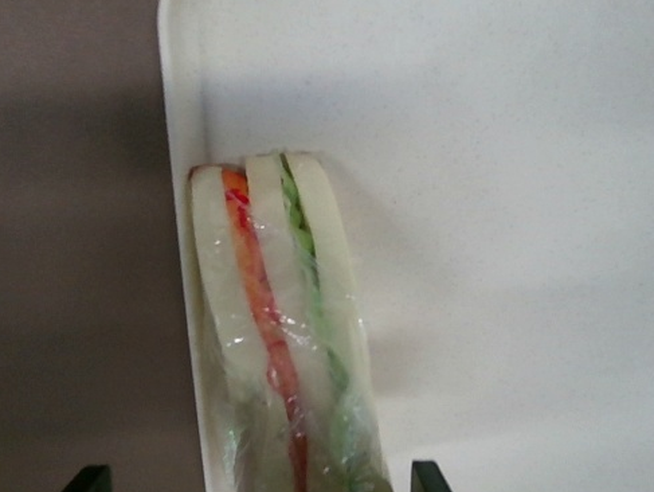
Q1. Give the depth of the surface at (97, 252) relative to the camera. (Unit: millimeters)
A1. 212 mm

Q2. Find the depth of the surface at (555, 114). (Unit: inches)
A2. 7.6 in

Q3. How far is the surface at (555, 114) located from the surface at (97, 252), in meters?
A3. 0.185 m

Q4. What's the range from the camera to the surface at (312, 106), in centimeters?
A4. 19.1 cm

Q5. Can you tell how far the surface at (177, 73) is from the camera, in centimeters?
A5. 18.5 cm

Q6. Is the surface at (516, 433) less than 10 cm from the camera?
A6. No

